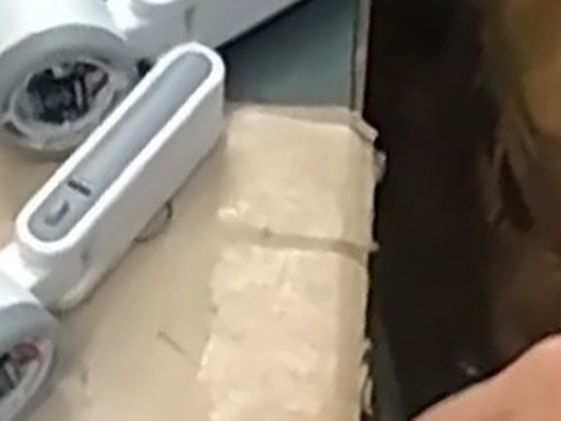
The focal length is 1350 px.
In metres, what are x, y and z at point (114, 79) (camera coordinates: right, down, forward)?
(-0.061, -0.048, 0.490)

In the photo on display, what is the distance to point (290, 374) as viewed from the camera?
1.484ft

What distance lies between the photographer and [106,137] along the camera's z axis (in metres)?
0.456

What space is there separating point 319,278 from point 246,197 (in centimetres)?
4.6

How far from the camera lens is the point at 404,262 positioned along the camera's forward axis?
1.046 m

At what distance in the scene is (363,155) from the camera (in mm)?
504

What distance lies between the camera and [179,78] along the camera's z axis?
1.555ft

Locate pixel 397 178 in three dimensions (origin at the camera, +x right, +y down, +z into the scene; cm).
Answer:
(9.0, -2.5, 104.8)

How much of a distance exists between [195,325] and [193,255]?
0.029 metres

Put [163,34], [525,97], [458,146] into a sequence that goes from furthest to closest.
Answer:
1. [458,146]
2. [525,97]
3. [163,34]

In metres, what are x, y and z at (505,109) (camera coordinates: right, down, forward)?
(0.144, -0.065, 0.869)

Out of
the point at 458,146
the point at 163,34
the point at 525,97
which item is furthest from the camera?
the point at 458,146

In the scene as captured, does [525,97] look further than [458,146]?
No

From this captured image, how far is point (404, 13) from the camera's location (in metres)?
1.607

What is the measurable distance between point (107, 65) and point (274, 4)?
0.081 metres

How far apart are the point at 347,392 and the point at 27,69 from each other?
6.24 inches

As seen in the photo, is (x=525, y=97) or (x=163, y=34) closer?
(x=163, y=34)

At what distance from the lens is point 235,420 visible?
1.462 ft

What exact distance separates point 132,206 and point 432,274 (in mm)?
545

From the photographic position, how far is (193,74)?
47.8cm

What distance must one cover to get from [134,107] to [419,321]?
23.51 inches

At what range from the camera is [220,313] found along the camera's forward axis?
0.470m
